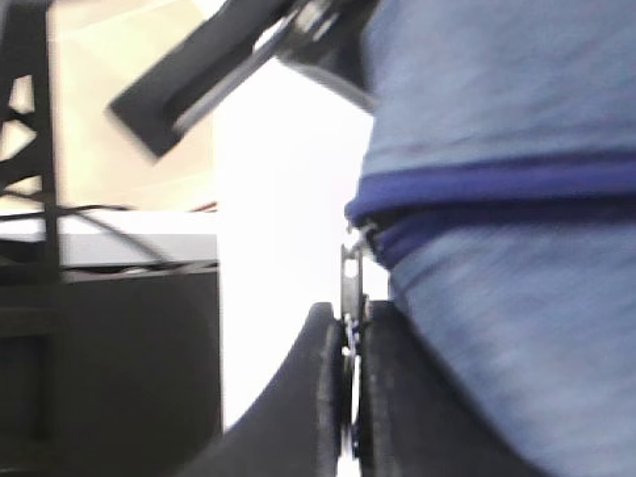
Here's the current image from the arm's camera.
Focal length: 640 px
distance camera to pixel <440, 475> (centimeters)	7
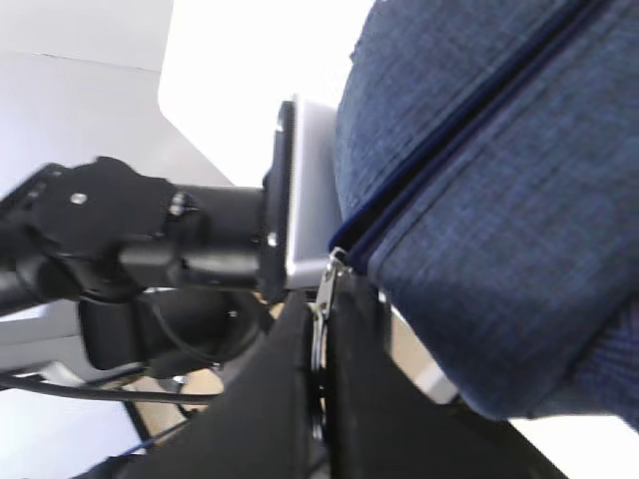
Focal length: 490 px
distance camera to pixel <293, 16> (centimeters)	46
